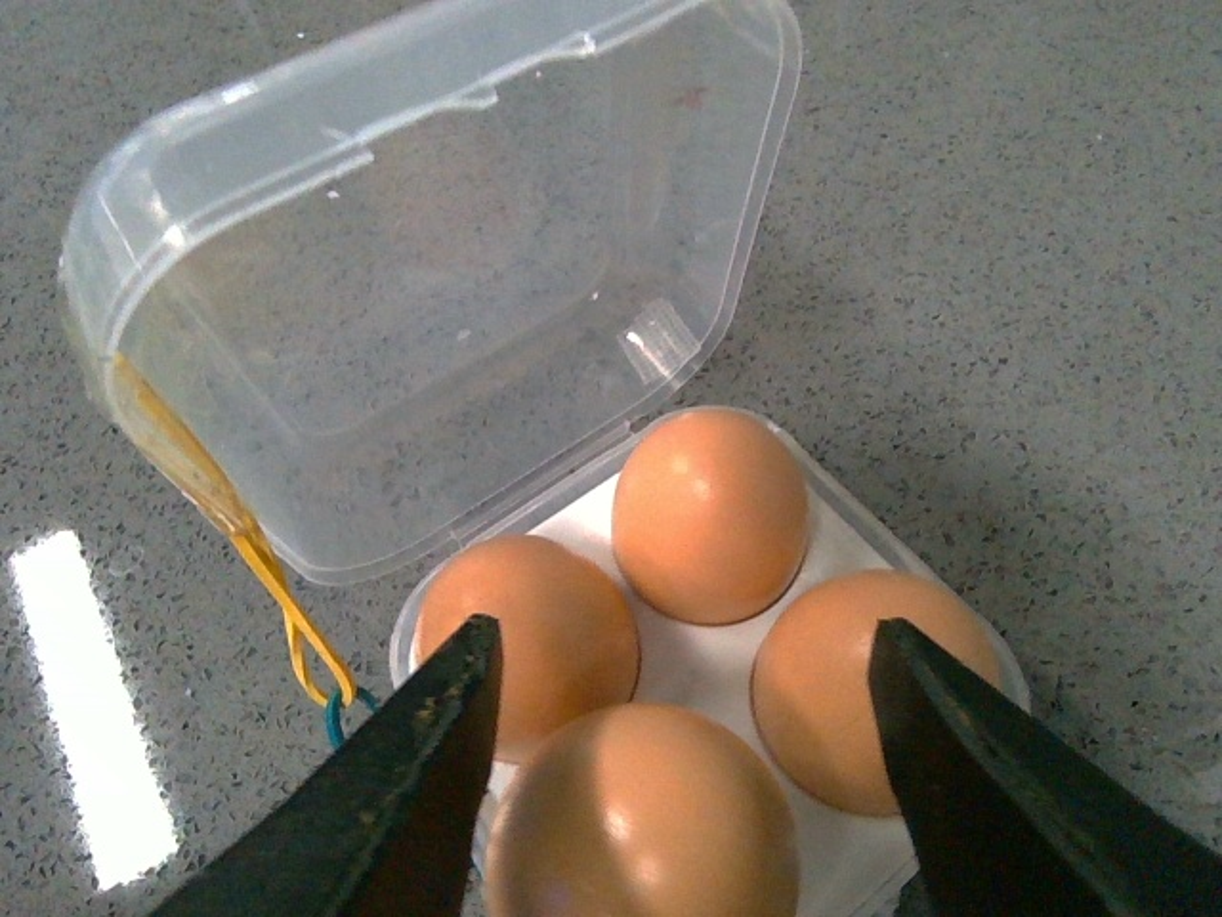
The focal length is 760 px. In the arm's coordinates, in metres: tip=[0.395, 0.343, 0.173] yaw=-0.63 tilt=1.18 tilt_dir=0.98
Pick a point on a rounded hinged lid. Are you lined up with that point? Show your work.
Rounded hinged lid: pixel (422, 323)
Where the gripper would land, going straight down: (674, 688)
Gap right in the image ≈ -0.075 m
Gap up in the image ≈ 0.141 m
Image right, in the arm's axes = (cos(yaw), sin(yaw)) = (cos(-0.63), sin(-0.63)) = (0.808, -0.589)
Image up, in the arm's axes = (-sin(yaw), cos(yaw)) = (0.589, 0.808)
Move = gap right × image right + gap up × image up = -0.075 × (0.808, -0.589) + 0.141 × (0.589, 0.808) = (0.022, 0.158) m
Target = tip + move = (0.395, 0.343) + (0.022, 0.158) = (0.417, 0.501) m
Length of the move = √(0.022² + 0.158²) = 0.160 m
Lined up (within 0.02 m)? 0.160 ≥ 0.02, so no
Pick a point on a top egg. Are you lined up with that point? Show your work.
Top egg: pixel (711, 516)
Where the gripper would land, going straight down: (674, 688)
Gap right in the image ≈ 0.009 m
Gap up in the image ≈ 0.037 m
Image right, in the arm's axes = (cos(yaw), sin(yaw)) = (cos(-0.63), sin(-0.63)) = (0.808, -0.589)
Image up, in the arm's axes = (-sin(yaw), cos(yaw)) = (0.589, 0.808)
Move = gap right × image right + gap up × image up = 0.009 × (0.808, -0.589) + 0.037 × (0.589, 0.808) = (0.029, 0.025) m
Target = tip + move = (0.395, 0.343) + (0.029, 0.025) = (0.424, 0.368) m
Length of the move = √(0.029² + 0.025²) = 0.038 m
Lined up (within 0.02 m)? 0.038 ≥ 0.02, so no
